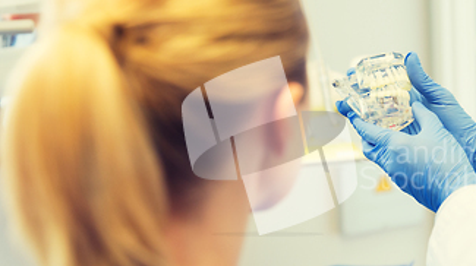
Does the teeth model at x=380, y=91 have a width larger than 3 centimetres? yes
What's the length of the vector from the teeth model at x=380, y=91 to the blue latex glove at x=416, y=157? Write numbers in words. eight centimetres
From the camera, how far is the teeth model at x=380, y=91? Write numbers in words. eighty-seven centimetres
